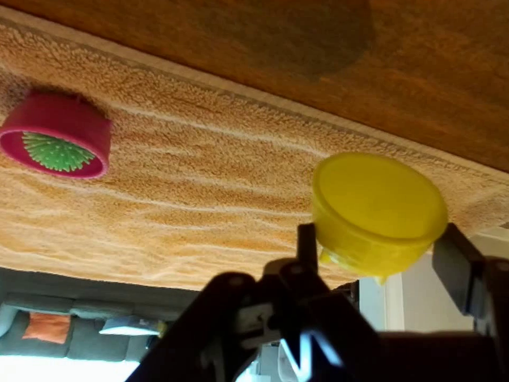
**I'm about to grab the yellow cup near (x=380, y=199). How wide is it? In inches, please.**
About 2.0 inches

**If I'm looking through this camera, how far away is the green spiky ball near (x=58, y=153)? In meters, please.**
About 0.239 meters

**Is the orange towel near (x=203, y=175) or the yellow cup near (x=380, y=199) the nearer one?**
The yellow cup

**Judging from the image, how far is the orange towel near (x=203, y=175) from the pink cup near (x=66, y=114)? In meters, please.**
About 0.110 meters

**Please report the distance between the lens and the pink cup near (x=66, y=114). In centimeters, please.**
About 23.0 centimeters

